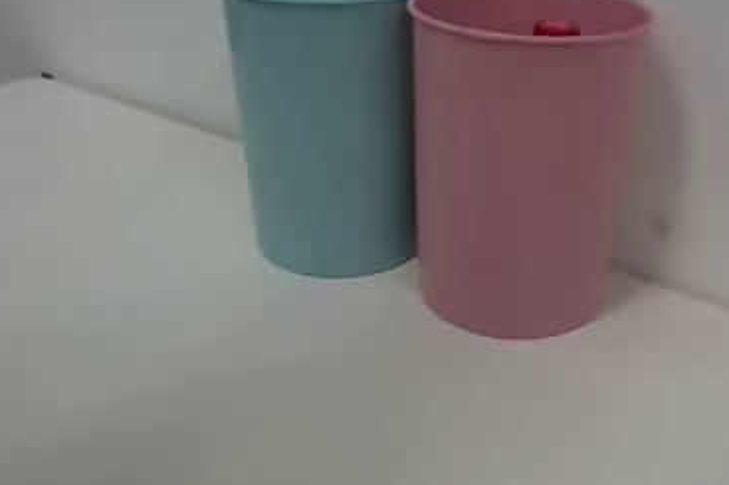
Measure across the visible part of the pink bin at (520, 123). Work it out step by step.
Real span ≈ 14.2 cm
Edge pixels: (416, 161), (623, 161)
Span in pixels = 623 - 416 = 207 px
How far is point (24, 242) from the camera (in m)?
0.667
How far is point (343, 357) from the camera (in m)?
0.548
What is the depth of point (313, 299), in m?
0.606
